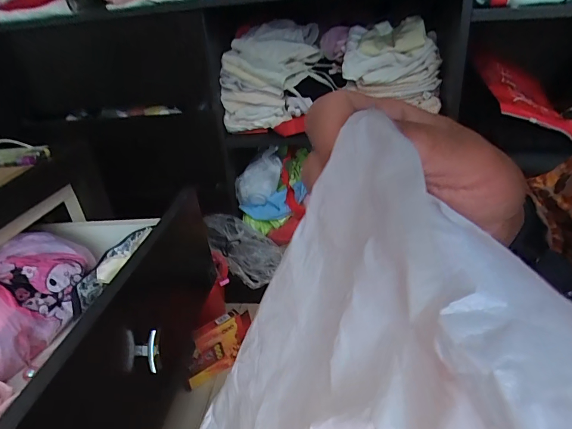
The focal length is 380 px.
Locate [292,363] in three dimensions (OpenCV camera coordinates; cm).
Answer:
(0.2, 4.8, 12.1)

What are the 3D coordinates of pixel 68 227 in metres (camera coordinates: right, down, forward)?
(-0.312, 0.019, 0.543)

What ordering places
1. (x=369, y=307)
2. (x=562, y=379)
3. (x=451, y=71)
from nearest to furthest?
(x=369, y=307)
(x=562, y=379)
(x=451, y=71)

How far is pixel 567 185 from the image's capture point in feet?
1.012

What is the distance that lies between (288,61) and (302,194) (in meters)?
0.317

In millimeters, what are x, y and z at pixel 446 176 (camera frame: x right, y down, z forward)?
(65, -15, 154)

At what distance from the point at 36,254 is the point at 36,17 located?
0.529 m

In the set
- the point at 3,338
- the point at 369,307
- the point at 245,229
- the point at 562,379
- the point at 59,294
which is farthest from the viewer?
the point at 245,229

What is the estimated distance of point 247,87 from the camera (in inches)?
32.64

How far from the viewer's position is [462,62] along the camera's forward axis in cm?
70.9

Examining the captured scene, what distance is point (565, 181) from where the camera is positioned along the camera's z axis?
313mm

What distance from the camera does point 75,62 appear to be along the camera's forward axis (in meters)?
0.855

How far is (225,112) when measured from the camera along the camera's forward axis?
842mm

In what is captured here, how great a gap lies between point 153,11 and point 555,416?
69.6 centimetres

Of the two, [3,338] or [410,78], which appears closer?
[3,338]

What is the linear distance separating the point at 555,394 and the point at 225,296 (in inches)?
34.97

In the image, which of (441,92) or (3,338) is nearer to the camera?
(3,338)

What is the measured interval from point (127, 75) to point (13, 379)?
2.370 ft

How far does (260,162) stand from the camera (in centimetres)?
90.9

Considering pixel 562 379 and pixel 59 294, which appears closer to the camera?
pixel 562 379

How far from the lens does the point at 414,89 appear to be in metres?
0.801

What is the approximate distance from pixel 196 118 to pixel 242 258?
1.088ft

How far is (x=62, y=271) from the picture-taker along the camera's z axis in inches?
17.16
